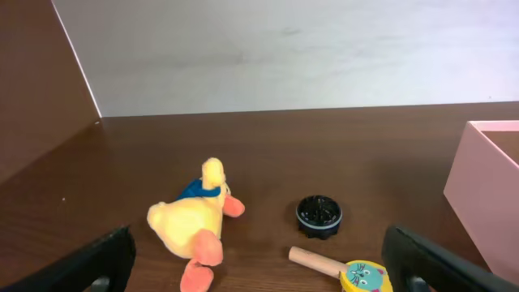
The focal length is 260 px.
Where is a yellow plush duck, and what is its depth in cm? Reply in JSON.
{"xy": [184, 220], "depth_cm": 26.7}
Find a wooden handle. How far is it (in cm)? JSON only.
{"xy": [321, 264], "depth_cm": 25.8}
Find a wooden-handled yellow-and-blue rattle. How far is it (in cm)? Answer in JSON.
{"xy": [362, 276], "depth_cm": 23.8}
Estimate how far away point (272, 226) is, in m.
0.32
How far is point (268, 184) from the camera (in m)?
0.39
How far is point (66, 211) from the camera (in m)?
0.39
